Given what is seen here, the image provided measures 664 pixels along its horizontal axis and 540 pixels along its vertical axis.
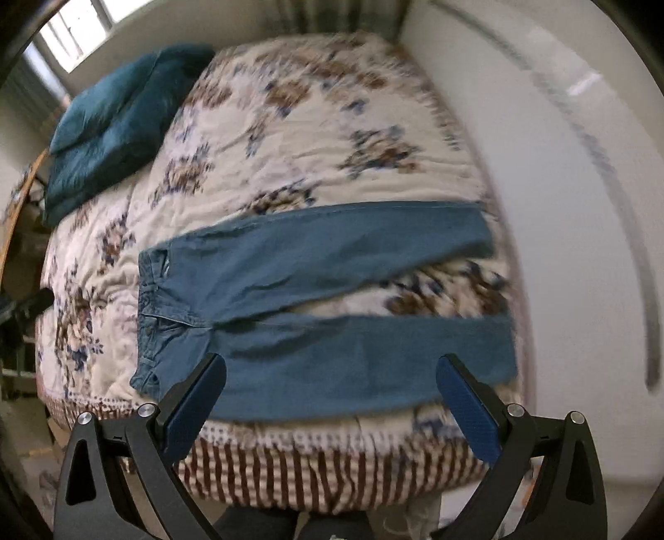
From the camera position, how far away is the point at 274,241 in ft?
1.721

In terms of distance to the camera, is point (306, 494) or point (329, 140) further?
point (329, 140)

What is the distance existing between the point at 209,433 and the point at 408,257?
554 millimetres

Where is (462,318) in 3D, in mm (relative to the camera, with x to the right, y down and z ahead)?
(266, 71, 467)

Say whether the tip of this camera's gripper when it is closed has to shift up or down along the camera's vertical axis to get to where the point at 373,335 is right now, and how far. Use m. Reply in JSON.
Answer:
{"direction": "down", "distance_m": 0.061}

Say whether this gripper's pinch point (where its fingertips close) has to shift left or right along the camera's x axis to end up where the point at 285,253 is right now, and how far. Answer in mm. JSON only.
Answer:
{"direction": "left", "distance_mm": 92}

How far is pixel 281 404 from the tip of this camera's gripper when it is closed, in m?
0.371

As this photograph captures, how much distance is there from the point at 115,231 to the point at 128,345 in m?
0.369

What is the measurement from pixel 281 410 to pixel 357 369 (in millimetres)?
162

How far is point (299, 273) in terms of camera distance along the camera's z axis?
19.56 inches

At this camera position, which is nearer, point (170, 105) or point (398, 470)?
point (398, 470)

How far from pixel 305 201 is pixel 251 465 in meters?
0.576

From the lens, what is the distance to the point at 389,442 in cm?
41.1

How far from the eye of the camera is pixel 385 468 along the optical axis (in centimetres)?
39.3

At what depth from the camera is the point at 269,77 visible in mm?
702

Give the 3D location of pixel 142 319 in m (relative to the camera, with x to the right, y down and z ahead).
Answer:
(-0.454, 0.087, 0.496)

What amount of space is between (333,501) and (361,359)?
31.1 cm

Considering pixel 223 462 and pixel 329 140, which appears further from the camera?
pixel 329 140

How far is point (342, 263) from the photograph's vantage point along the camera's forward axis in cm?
50.2

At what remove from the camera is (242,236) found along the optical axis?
1.753 feet

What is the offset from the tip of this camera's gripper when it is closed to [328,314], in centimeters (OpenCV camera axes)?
(-0.5, 2.3, 35.5)

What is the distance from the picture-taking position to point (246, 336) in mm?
469

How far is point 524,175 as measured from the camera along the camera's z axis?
1.548 feet

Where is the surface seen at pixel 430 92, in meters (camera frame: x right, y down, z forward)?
(0.351, -0.670, 0.666)

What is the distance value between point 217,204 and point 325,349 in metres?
0.426
